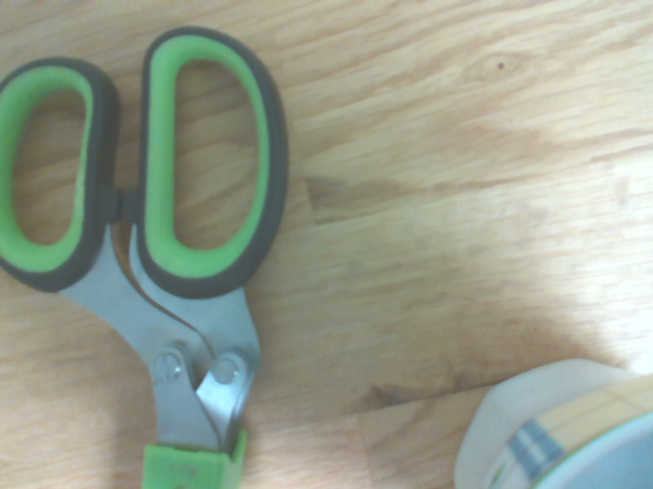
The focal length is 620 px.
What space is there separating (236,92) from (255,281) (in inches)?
1.90

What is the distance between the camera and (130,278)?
0.495 ft

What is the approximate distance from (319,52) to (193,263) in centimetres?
6.1

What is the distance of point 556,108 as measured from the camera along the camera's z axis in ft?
0.506

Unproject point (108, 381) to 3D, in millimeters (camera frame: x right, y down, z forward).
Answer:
(-57, 37, 161)

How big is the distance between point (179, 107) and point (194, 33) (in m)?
0.021

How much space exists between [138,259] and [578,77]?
4.57 inches

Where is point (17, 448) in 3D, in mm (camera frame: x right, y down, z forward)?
(-81, 55, 163)

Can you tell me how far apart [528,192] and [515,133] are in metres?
0.015

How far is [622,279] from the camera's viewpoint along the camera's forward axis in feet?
0.513

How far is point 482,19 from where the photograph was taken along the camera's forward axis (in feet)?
0.504

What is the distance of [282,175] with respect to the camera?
14.4cm

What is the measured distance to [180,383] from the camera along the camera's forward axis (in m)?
0.142

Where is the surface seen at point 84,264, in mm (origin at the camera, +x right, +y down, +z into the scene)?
(-57, 6, 146)

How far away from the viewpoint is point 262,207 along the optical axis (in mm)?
142

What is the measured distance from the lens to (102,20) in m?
0.156

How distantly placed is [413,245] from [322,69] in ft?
0.163

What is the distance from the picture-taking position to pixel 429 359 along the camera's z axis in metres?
0.159
